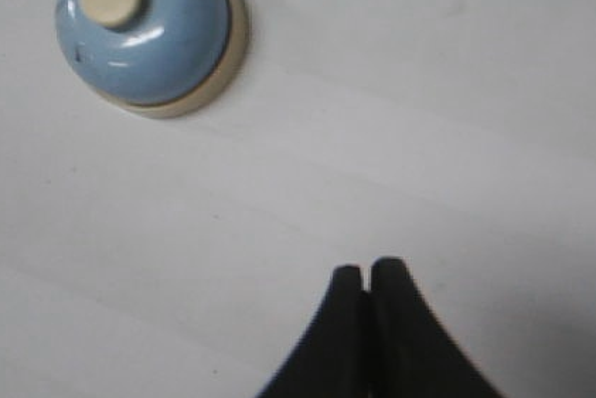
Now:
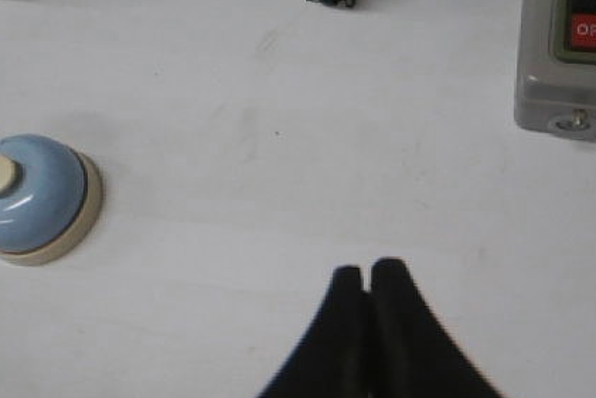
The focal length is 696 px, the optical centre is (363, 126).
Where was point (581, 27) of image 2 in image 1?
out of view
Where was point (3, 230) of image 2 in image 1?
[118, 74]
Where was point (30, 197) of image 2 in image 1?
[157, 34]
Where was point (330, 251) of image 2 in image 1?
[558, 167]
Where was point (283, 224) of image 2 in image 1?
[494, 117]
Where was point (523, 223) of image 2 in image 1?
out of view
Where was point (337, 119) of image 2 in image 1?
out of view
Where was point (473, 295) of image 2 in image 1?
out of view
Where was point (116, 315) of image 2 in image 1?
[261, 203]
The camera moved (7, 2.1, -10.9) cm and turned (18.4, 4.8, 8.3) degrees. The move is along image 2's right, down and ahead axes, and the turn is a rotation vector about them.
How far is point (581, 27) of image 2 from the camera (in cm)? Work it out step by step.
Same point in image 1: out of view, so can't triangulate
Estimated depth ≈ 32.2 cm
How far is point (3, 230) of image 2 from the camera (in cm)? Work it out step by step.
Same point in image 1: (118, 74)
Lens distortion: small
Corrected for the turn = (118, 74) rotated by (-18.4, -4.8, -8.3) degrees = (51, 347)
Disparity in y = 347 - 230 = 117 px
Pixels from centre = 347 - 126 = 221 px
Depth = (focal length × move down - pixels from centre × move ahead) / disparity = (696 × 2.1 - 221 × (-10.9)) / 117 = (1461.6 - (-2408.9)) / 117 = 3870.5 / 117 = 33.1 cm
